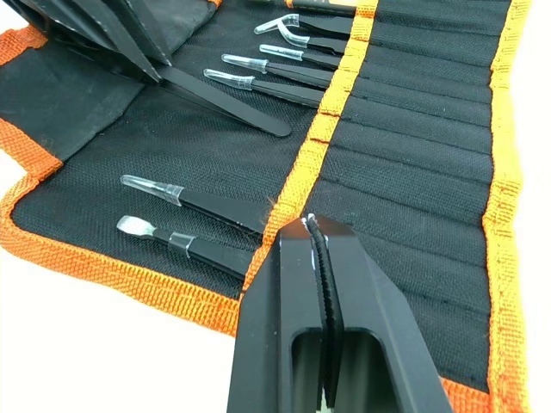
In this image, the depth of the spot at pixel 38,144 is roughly 13 centimeters.
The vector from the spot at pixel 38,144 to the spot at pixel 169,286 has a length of 8 centimeters.
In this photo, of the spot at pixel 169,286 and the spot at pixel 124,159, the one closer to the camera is the spot at pixel 169,286.
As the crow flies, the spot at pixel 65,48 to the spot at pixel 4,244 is 9 centimeters.
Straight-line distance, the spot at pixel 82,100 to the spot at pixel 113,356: 11 centimeters.
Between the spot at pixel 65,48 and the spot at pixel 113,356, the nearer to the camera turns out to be the spot at pixel 113,356.
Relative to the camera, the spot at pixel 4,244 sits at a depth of 11 centimeters.
